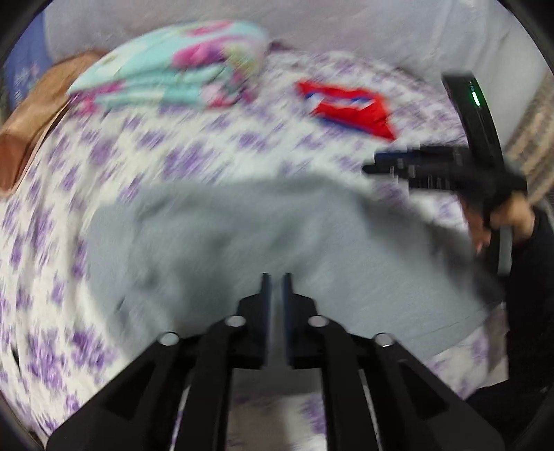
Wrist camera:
(1) What's the extra depth of the point at <238, 81> beyond the point at <257, 209>? Answer in m. Return JSON.
Solution: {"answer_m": 0.121}
(2) Report the depth value at the point at <333, 333>. Answer in m. Return JSON.
Solution: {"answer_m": 0.068}
(3) The point at <139, 210>: more than 0.3 meters from the lens or not? Return JSON.
Solution: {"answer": false}
